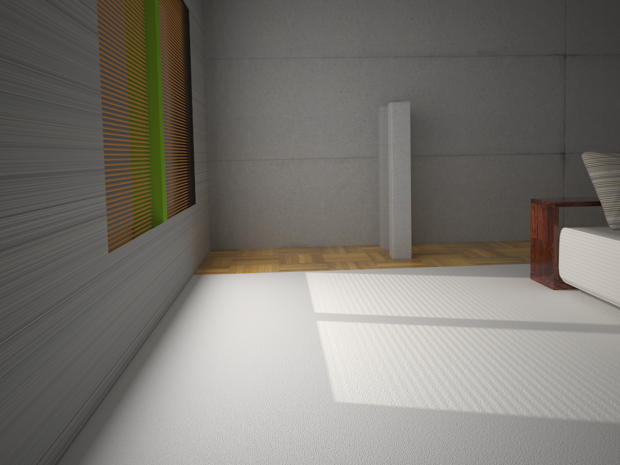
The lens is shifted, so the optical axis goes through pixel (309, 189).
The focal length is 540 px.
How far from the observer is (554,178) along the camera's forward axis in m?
6.75

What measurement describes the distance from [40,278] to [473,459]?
170cm

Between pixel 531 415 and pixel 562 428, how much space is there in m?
0.14

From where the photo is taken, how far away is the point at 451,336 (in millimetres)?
3306

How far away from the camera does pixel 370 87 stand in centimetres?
654

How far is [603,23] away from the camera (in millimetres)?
6663

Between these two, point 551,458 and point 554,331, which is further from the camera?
point 554,331

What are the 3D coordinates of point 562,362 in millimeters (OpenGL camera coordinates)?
(1346, -925, -2857)

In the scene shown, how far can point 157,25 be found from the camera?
3.86 meters

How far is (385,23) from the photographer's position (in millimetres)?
6507

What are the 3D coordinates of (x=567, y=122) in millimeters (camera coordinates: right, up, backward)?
(3226, 842, -6718)

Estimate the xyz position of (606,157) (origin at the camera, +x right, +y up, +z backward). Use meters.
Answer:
(2.37, 0.25, -4.27)

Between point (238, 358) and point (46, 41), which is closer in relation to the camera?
point (46, 41)

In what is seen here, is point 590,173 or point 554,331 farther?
point 590,173

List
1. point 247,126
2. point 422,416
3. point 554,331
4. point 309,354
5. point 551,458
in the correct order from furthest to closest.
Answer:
point 247,126 > point 554,331 > point 309,354 > point 422,416 > point 551,458

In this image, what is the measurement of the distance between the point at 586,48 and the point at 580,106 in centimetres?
72

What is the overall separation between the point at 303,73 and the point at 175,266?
314 centimetres

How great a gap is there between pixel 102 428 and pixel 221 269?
3141 mm

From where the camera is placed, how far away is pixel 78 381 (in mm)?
2224

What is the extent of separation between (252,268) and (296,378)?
275 centimetres

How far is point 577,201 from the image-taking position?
4336 mm

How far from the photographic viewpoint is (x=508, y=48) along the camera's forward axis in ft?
21.7

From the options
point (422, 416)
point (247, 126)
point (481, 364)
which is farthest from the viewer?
point (247, 126)
